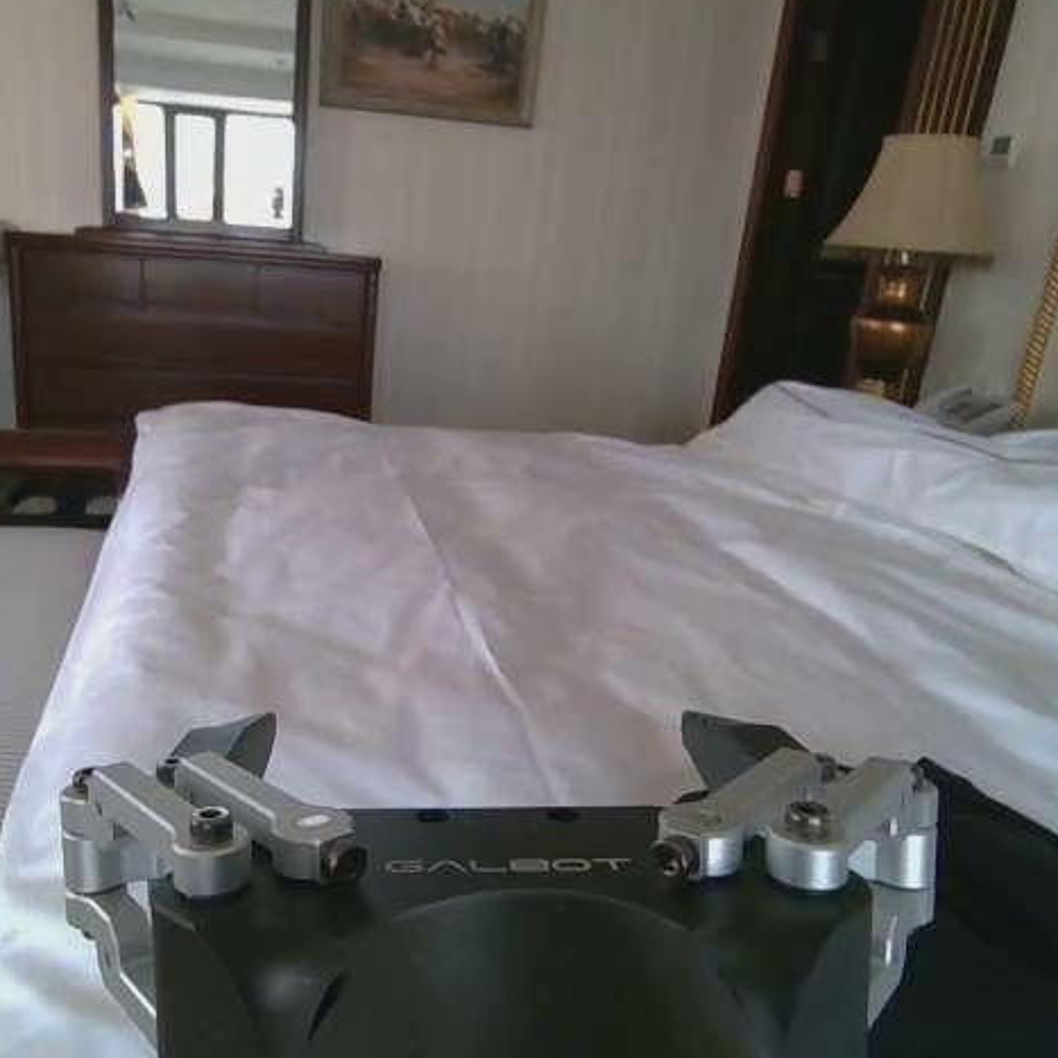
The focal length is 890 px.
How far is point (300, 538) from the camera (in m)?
0.963
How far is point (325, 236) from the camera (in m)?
3.323
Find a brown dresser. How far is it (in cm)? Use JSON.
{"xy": [134, 322], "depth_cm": 281.9}
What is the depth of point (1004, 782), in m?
0.630
